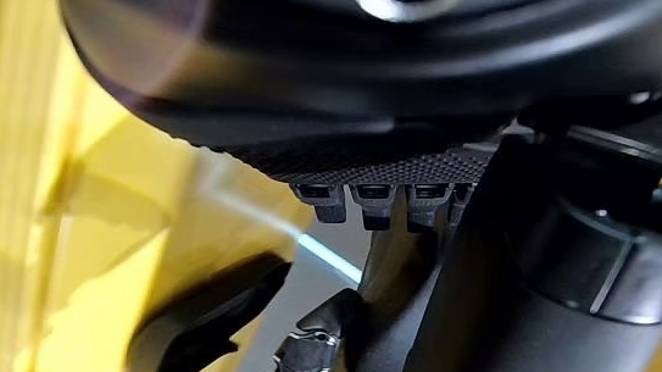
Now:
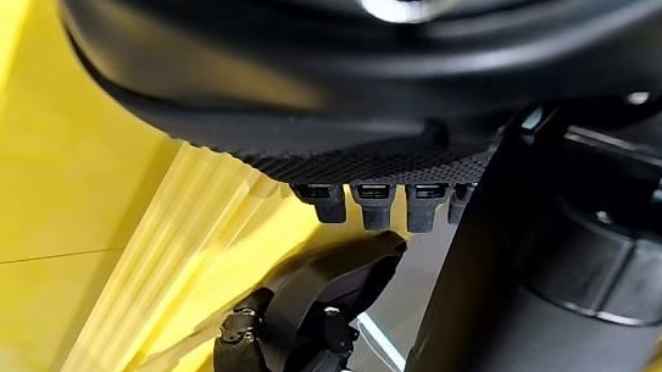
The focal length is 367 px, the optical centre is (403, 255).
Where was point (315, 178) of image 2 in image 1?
on the gripper
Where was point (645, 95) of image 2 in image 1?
on the gripper
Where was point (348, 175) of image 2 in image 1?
on the gripper
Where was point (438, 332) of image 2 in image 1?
on the gripper
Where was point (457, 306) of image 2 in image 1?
on the gripper
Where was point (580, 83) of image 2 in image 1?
on the gripper
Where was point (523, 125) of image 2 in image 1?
on the gripper
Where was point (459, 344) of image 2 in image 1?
on the gripper
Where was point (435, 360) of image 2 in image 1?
on the gripper
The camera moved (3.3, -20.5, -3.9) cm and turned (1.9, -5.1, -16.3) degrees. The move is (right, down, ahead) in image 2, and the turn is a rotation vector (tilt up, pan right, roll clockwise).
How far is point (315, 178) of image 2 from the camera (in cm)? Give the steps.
Match in image 1: it moves with the camera, so can't triangulate
Depth by eye ≈ 9.0 cm
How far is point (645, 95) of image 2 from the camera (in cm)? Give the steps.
Match in image 1: it moves with the camera, so can't triangulate
Depth by eye ≈ 5.0 cm
